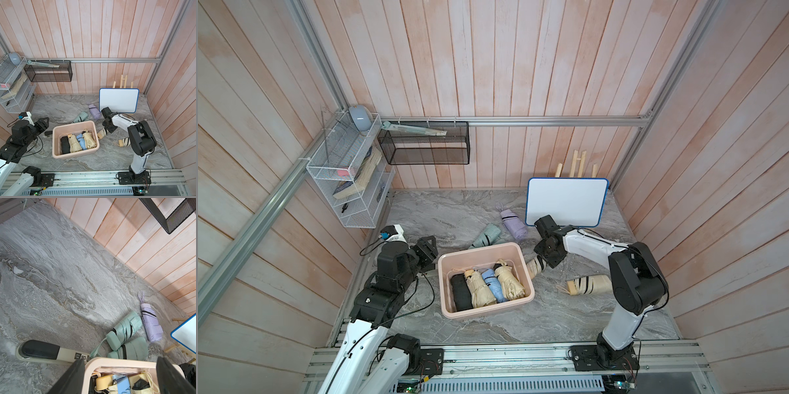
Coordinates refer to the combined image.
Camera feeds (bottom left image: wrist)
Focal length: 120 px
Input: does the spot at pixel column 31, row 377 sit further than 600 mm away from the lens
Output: No.
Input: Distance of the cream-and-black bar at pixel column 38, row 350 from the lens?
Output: About 249 mm.
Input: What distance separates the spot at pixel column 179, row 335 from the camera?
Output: About 407 mm.
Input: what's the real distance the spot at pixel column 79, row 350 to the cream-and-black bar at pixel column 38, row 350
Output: About 116 mm.
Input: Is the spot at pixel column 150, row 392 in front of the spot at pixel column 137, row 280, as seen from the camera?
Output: Yes.
